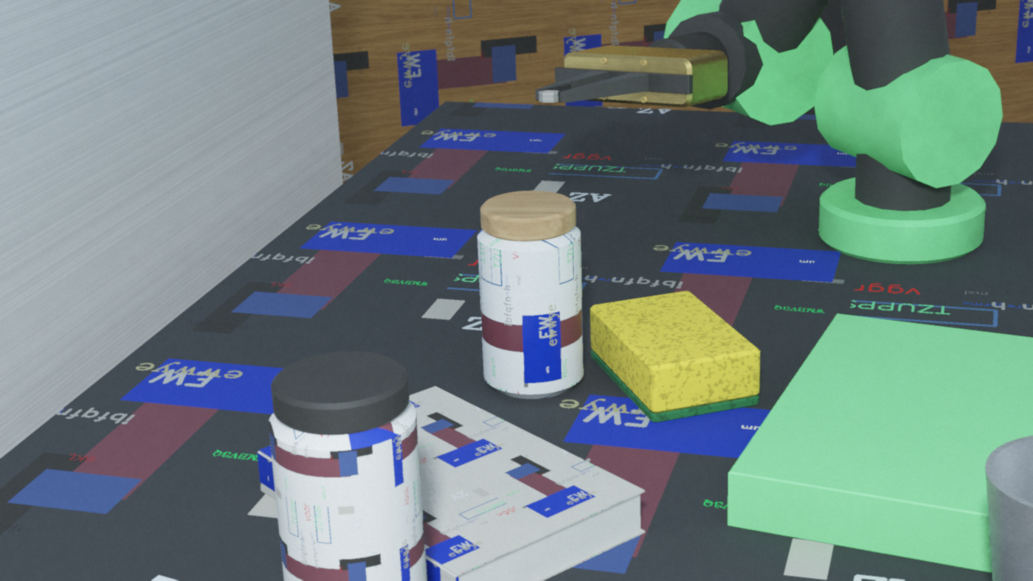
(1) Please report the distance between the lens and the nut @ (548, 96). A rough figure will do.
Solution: roughly 1107 mm
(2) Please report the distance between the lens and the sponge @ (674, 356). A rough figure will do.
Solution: roughly 999 mm
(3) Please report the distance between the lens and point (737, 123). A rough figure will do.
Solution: roughly 1631 mm
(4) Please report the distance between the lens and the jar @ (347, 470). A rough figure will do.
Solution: roughly 693 mm
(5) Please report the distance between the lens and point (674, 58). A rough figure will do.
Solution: roughly 1162 mm
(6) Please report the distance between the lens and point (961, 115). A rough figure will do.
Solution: roughly 1215 mm
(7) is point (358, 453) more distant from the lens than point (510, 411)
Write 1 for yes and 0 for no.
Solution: 0
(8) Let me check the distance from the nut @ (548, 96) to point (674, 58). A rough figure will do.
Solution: roughly 112 mm
